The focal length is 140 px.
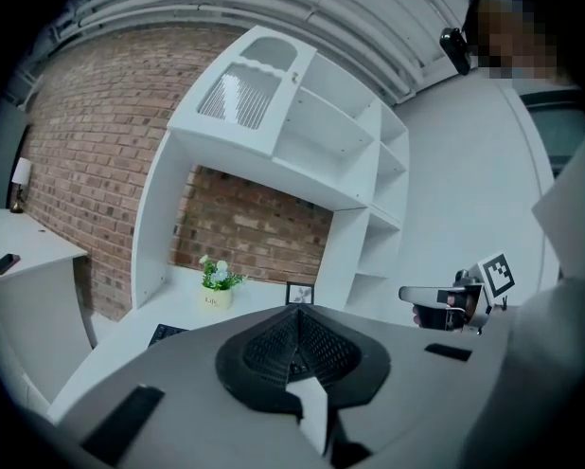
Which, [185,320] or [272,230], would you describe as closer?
[185,320]

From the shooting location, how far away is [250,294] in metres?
0.596

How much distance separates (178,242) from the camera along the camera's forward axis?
0.539 m

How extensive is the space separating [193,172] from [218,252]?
0.378 metres

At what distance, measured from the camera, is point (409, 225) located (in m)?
0.830

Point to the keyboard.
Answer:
(165, 333)

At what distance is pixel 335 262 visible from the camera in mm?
620

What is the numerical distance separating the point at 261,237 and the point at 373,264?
0.612m

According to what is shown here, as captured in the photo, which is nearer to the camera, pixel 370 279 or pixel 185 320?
pixel 185 320

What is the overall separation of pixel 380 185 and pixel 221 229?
0.919 m

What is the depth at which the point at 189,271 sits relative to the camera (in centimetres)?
50.2

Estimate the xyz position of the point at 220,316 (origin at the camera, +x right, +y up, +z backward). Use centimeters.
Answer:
(-23.9, -27.2, -40.6)

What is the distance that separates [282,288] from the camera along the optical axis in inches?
25.76

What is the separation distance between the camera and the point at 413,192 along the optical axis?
0.836m

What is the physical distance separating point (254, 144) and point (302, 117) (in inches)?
14.06

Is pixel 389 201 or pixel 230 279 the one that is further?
pixel 389 201

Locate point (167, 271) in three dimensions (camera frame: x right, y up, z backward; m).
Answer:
(-0.507, -0.151, -0.462)

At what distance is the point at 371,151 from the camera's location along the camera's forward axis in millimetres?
526
